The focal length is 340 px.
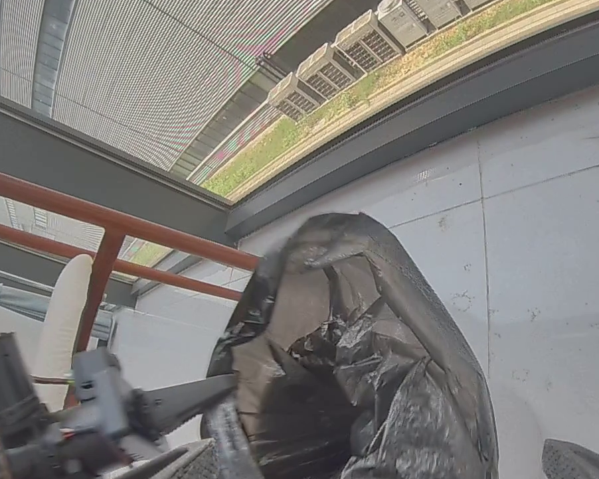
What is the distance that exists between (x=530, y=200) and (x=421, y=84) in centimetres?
29.1

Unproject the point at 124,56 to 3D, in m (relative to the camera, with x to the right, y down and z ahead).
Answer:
(-0.346, -0.349, 0.615)

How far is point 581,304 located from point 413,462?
29.3cm

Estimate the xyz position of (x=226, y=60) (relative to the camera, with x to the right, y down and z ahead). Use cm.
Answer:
(-14.0, -31.9, 60.0)

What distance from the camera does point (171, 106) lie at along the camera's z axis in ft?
2.400

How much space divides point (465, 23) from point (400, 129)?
208 millimetres

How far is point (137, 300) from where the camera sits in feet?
6.946

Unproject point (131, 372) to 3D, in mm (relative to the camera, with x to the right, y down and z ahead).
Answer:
(-953, 699, 1785)

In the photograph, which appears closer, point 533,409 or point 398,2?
point 533,409

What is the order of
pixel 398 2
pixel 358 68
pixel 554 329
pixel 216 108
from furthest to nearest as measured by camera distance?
1. pixel 216 108
2. pixel 358 68
3. pixel 398 2
4. pixel 554 329

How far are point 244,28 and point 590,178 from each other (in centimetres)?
56.1

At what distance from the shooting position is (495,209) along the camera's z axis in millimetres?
431

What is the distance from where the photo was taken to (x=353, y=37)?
52.3 centimetres

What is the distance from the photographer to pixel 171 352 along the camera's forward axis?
132.5cm

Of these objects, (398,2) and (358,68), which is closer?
(398,2)

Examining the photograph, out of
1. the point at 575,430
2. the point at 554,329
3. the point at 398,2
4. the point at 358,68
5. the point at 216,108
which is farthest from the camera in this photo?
the point at 216,108

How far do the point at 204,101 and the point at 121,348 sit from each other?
204.4 cm

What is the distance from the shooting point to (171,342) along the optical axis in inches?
53.30

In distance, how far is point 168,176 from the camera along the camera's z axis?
0.979m

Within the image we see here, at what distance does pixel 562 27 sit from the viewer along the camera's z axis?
37.1 centimetres

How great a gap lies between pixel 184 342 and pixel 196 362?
0.531 feet

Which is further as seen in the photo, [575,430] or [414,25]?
[414,25]

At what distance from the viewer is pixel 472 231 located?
44.9 cm
